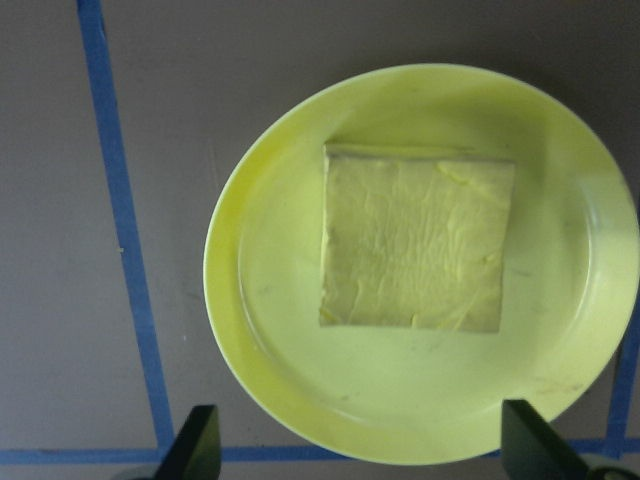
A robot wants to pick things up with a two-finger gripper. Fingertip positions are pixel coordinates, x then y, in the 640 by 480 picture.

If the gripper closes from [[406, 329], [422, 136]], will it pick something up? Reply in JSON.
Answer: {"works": true}

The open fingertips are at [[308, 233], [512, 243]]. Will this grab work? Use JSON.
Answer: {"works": true}

